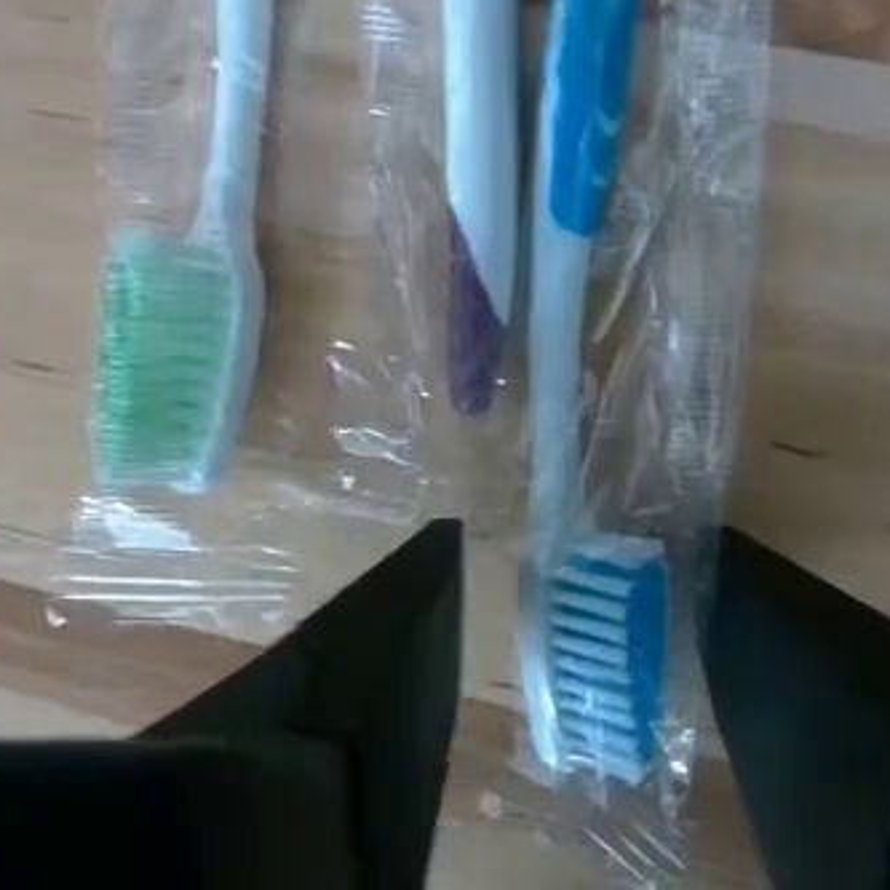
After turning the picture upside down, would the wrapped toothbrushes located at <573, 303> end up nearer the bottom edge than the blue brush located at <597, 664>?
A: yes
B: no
A: yes
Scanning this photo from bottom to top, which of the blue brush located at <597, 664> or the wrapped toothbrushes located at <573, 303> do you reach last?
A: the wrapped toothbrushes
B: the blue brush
A: the wrapped toothbrushes
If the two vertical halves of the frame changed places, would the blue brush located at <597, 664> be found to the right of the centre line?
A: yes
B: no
B: no
